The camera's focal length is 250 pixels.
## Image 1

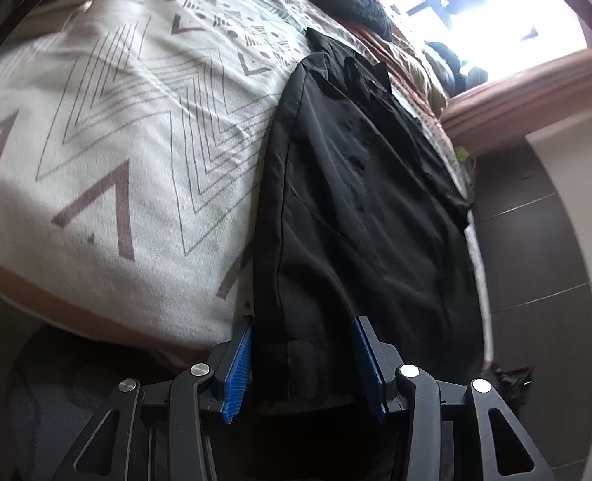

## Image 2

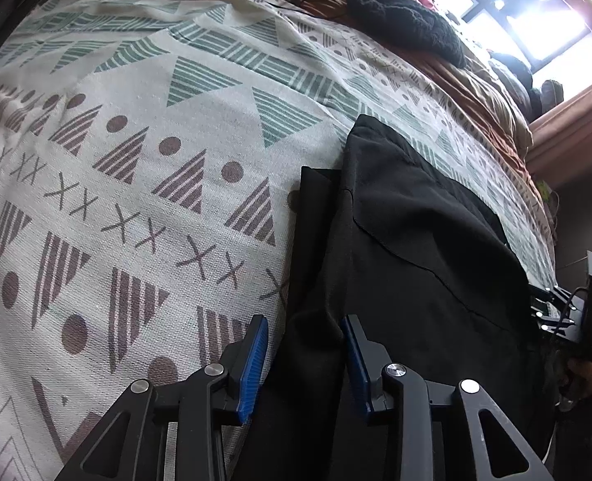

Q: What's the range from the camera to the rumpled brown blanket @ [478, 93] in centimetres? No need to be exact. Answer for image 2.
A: 56
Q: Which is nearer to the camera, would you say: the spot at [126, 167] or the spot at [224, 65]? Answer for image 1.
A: spot at [126, 167]
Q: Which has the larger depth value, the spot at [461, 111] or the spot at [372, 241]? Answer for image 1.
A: spot at [461, 111]
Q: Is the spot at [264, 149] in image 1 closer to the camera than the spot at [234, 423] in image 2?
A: Nope
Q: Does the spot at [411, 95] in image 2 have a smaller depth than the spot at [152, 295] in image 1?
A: Nope
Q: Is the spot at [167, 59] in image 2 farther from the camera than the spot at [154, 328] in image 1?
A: Yep
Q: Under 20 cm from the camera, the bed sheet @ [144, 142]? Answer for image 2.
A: Yep
